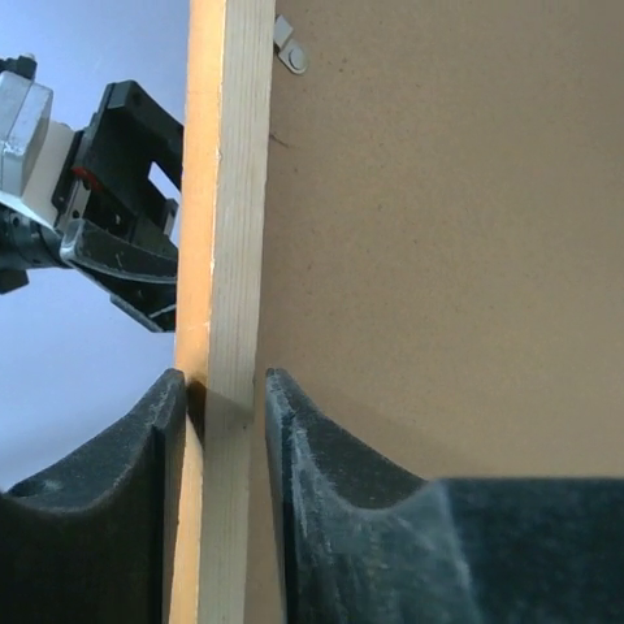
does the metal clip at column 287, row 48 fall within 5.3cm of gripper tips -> No
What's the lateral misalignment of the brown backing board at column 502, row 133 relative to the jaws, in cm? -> 10.3 to the right
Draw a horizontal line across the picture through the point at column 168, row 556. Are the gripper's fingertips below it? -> No
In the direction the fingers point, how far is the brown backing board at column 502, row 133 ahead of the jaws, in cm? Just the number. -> 10.4
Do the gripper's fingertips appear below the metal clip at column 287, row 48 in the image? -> Yes
